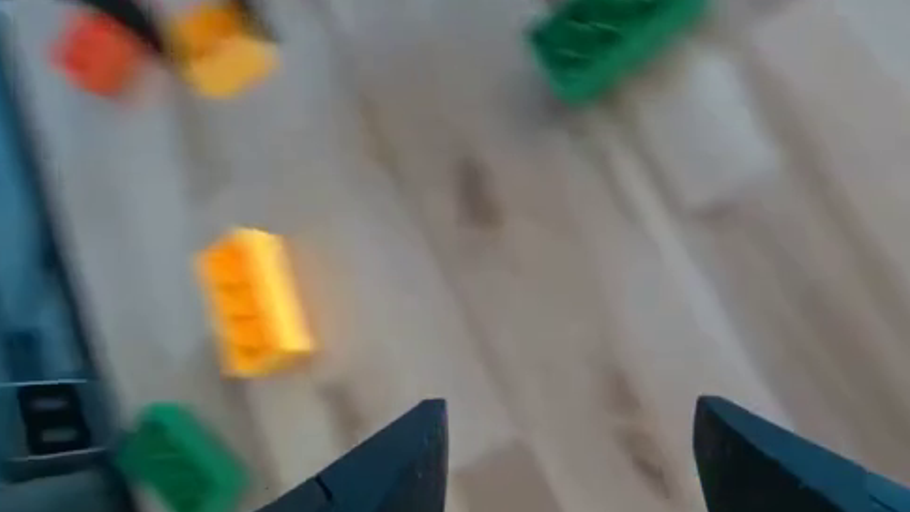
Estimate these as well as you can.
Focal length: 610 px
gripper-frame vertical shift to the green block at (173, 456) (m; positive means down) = +0.112
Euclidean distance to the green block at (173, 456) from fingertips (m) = 0.264
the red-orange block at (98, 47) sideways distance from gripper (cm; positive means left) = +25.3
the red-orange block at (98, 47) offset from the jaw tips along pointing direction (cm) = 28.3
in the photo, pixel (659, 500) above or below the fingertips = below
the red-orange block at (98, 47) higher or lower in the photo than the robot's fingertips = higher
